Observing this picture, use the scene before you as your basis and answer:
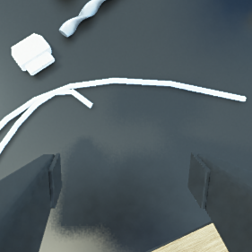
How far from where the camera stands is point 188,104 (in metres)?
0.194

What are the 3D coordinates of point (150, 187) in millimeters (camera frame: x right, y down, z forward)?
(16, 43, 174)

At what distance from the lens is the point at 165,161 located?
0.592ft

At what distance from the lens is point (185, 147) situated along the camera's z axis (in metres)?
0.185

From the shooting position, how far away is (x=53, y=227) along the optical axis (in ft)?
0.522

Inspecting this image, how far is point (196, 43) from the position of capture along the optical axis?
210 mm

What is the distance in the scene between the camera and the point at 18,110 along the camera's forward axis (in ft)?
0.566

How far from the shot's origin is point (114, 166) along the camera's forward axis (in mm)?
175

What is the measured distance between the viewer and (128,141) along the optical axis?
7.12 inches

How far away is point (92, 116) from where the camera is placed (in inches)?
7.18
